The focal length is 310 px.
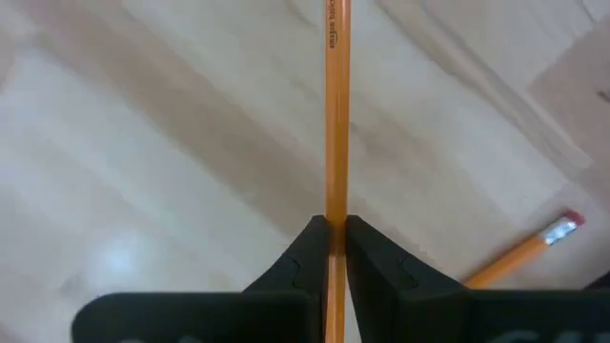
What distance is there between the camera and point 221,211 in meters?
0.172

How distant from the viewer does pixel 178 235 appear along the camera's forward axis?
0.586ft

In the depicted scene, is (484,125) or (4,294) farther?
(4,294)

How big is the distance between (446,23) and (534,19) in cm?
3.8

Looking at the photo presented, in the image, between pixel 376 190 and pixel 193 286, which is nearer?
pixel 376 190

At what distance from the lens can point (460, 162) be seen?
0.510 feet

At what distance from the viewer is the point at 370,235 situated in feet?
0.290

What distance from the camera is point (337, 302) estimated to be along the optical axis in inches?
4.50

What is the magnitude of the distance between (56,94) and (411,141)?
7.18 inches

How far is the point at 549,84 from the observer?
0.463 ft

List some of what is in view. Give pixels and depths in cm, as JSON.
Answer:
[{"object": "pencil", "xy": [335, 113], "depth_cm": 9.7}]

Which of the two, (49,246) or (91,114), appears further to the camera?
(49,246)

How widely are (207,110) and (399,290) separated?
129 mm

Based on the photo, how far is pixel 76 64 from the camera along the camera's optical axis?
152 mm

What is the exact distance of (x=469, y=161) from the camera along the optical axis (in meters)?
0.155

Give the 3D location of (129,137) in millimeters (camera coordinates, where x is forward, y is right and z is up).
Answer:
(162, -94, 19)

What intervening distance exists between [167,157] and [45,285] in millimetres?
126

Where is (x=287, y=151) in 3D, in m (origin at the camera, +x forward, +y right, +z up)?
(0.159, -0.010, 0.011)
